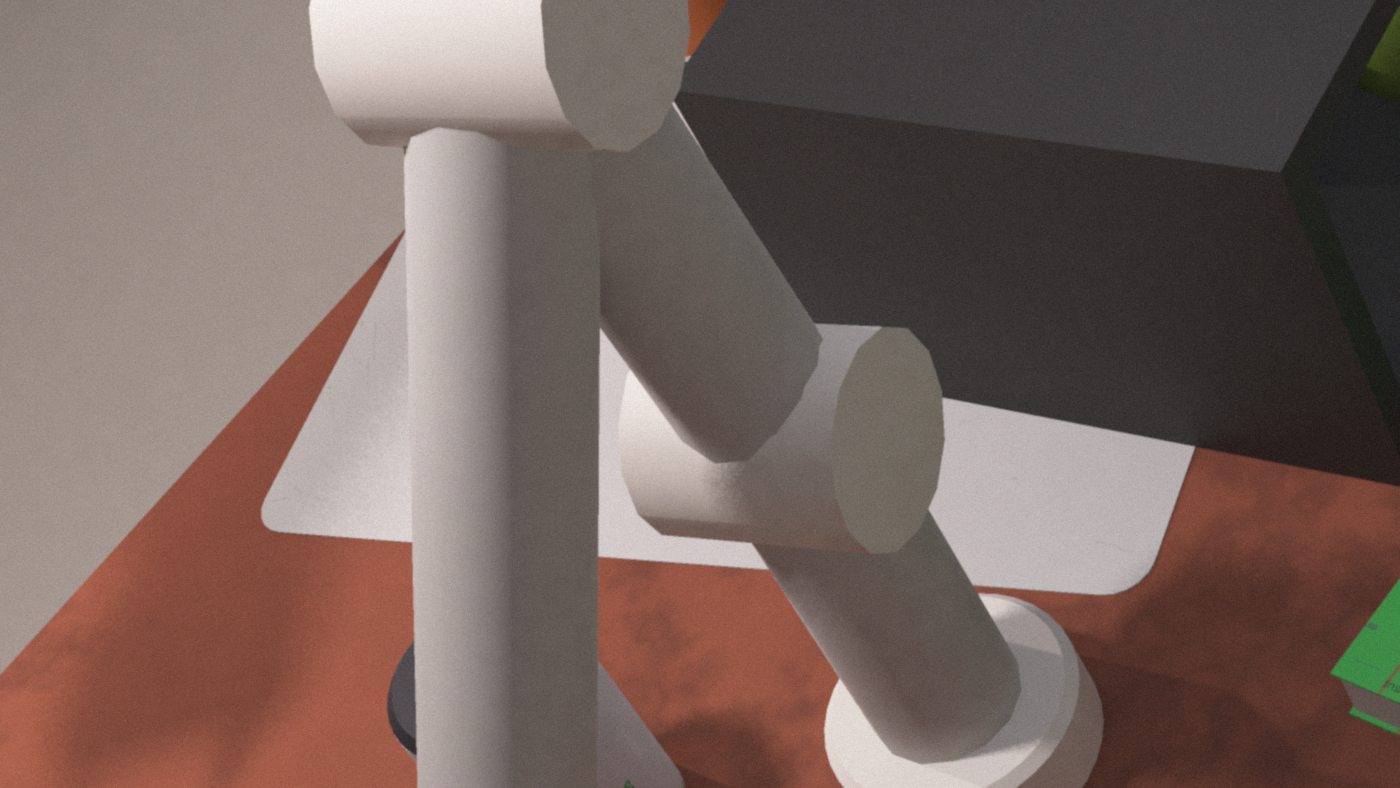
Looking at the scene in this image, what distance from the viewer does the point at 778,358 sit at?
1.043 meters

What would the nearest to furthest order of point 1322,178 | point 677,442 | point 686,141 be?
1. point 686,141
2. point 677,442
3. point 1322,178

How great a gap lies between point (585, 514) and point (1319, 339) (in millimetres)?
302

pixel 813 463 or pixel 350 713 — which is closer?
pixel 813 463

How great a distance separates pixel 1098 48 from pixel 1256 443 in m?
0.170

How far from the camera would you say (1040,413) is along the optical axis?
1.317m

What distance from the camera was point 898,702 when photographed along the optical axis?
1.161 m

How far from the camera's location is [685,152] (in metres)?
0.992

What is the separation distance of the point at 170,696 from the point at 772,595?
0.275 meters

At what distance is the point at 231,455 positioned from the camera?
150.3cm

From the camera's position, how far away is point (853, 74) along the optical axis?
4.019 ft

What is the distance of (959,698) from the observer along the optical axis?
1164mm

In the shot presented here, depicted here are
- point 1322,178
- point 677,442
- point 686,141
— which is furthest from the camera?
point 1322,178

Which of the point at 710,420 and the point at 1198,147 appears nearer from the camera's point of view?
the point at 710,420

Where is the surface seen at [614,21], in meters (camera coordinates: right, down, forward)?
(-0.024, -0.103, 0.936)

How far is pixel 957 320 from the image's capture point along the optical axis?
129.1 cm

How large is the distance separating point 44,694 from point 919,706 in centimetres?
46.2

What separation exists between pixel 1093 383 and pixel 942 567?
0.548 feet

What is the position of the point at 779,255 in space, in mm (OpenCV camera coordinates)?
(31, -54, 1321)

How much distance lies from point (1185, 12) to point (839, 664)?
0.256 metres

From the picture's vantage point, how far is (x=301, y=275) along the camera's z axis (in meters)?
2.815

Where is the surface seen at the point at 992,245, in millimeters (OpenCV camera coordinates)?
(107, -54, 1234)
